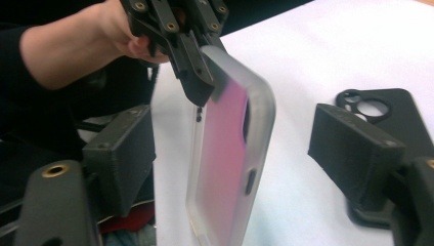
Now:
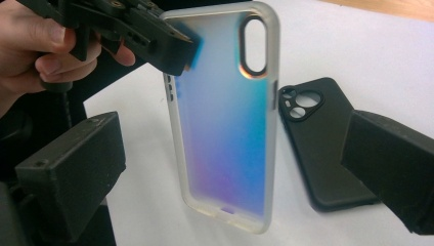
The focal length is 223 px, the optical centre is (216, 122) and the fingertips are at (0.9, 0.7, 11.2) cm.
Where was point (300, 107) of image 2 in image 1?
[361, 114]
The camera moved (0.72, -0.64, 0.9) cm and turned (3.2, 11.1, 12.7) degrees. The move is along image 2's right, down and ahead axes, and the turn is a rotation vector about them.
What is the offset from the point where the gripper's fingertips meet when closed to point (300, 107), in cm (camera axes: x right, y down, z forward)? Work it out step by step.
Same point in image 1: (361, 114)
Lens distortion: small
Corrected for the turn = (361, 114) rotated by (-3.2, -11.1, -12.7) degrees = (302, 102)
Parallax in y = 102 − 107 = -5 px, too small to triangulate
Depth by eye ≈ 26.9 cm
Right of the camera = (x − centre x) × depth / focal length = (300 − 216) × 26.9 / 223 = 10.1 cm
Down from the camera = (y − centre y) × depth / focal length = (107 − 122) × 26.9 / 223 = -1.8 cm
From the fingertips = (right, down, depth) − fingertips = (10.1, -1.8, 26.9) − (0.9, 0.7, 11.2) = (9.2, -2.5, 15.7) cm
Between the fingers? no
